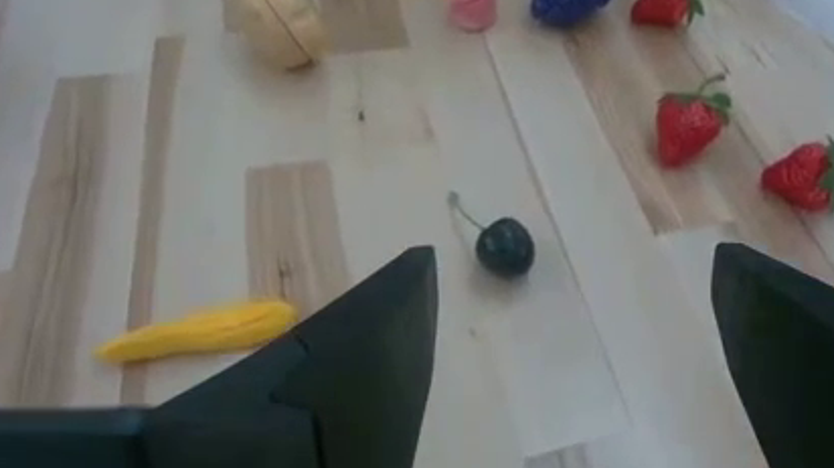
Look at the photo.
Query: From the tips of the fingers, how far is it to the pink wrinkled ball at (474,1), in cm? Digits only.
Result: 29.4
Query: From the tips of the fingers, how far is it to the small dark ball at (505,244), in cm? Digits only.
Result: 16.3
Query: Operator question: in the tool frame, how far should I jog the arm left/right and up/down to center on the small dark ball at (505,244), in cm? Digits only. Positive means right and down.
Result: [-1.5, 7.3]
